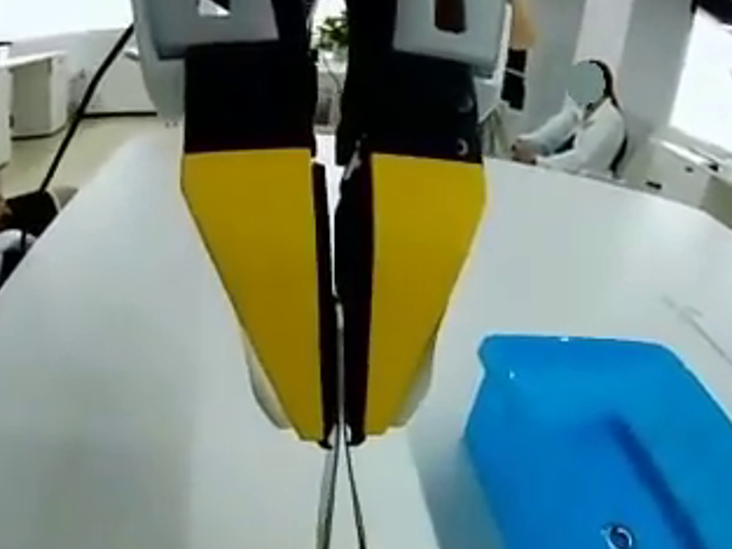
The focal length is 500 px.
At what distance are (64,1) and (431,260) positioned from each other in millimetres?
5048

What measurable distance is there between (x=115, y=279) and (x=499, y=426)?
0.252m

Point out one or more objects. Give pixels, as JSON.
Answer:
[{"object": "thin metal tweezers", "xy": [337, 466]}]

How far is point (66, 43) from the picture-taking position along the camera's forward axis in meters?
3.619

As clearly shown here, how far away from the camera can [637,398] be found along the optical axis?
236mm

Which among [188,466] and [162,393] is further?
[162,393]

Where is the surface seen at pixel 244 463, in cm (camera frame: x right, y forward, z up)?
(-5.0, 18.7, -7.7)

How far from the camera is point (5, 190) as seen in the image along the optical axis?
2384mm

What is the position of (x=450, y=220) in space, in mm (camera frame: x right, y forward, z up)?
(14, 80, 9)

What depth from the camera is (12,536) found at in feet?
0.421

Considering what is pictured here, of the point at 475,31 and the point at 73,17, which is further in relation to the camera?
the point at 73,17

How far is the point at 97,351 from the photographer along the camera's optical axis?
23.1 cm

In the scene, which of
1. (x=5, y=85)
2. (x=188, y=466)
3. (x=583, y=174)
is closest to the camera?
(x=188, y=466)

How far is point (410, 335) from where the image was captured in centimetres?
7.7

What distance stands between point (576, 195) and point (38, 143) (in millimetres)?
4088

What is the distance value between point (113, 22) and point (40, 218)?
3.875 metres

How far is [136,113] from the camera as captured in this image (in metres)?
4.133

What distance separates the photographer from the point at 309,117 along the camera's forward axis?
0.078m
